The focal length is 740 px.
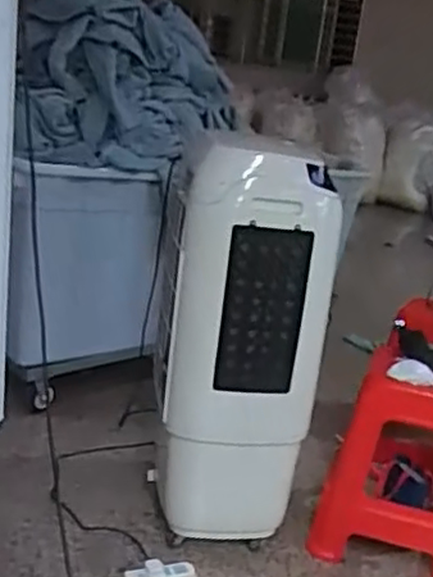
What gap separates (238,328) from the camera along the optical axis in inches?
63.35

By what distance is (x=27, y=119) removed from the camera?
2.30 meters

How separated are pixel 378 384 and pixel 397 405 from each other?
72mm

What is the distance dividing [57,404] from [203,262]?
3.133 feet

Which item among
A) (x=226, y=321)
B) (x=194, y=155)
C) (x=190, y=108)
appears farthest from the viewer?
(x=190, y=108)

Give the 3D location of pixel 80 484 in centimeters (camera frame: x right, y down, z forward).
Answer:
(-37.8, 54.3, 205.1)

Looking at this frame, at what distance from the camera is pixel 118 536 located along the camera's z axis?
5.940 ft

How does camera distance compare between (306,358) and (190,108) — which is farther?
(190,108)

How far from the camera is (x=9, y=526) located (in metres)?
1.83

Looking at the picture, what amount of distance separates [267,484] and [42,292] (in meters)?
0.98

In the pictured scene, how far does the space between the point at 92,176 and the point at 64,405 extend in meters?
0.72

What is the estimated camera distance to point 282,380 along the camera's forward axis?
1650 mm

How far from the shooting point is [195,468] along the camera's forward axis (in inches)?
67.18

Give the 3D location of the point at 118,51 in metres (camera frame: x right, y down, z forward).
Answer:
(-0.285, -0.688, 2.229)

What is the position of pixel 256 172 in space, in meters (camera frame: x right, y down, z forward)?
(0.085, -0.241, 1.572)

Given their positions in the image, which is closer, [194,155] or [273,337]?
[273,337]

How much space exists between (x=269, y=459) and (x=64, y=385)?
3.185 feet

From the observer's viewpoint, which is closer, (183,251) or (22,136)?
(183,251)

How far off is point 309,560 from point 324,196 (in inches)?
35.95

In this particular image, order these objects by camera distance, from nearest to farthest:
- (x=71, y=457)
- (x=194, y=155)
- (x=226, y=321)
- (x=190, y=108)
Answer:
1. (x=226, y=321)
2. (x=194, y=155)
3. (x=71, y=457)
4. (x=190, y=108)

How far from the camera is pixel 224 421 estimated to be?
1671 mm

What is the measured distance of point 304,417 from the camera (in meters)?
1.69

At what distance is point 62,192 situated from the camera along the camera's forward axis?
83.62 inches
